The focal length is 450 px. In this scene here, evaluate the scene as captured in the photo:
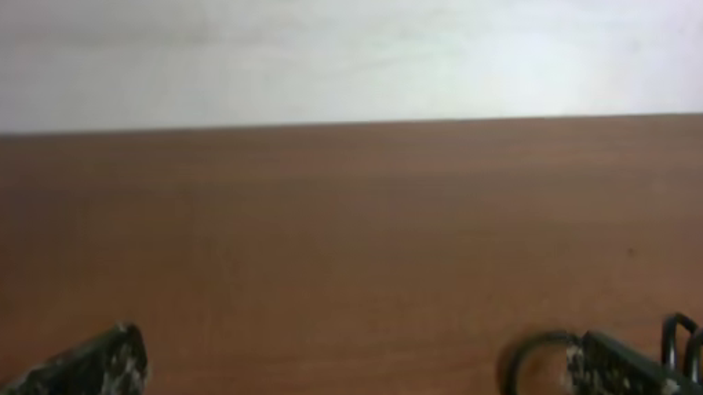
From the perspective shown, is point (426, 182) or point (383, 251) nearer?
point (383, 251)

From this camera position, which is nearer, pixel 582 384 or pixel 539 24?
pixel 582 384

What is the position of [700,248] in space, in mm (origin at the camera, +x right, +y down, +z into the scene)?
(305, 45, 375)

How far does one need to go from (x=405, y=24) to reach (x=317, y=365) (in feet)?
1.416

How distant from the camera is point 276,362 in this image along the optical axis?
293 millimetres

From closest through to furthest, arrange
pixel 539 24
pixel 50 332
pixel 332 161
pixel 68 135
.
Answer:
pixel 50 332, pixel 332 161, pixel 539 24, pixel 68 135

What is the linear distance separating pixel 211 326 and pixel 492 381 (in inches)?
7.62

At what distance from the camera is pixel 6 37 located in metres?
0.560

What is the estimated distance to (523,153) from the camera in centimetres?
53.4

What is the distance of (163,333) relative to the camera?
0.316 metres

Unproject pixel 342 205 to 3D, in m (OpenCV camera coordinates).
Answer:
(-0.009, 0.008, 0.447)

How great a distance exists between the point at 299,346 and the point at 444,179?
0.256 m

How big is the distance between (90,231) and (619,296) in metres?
0.455

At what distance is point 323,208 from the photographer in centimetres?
44.4

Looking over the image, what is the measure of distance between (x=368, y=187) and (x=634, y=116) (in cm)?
42.7

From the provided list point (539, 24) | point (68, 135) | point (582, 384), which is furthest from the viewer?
point (68, 135)

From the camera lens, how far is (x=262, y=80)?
1.944ft

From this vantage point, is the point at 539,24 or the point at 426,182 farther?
the point at 539,24

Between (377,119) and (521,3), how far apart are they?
0.235 m

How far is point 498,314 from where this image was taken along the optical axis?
32.1 centimetres

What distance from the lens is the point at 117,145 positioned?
578 mm

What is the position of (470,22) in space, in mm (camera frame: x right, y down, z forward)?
(151, -222, 557)

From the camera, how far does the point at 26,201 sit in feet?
1.533
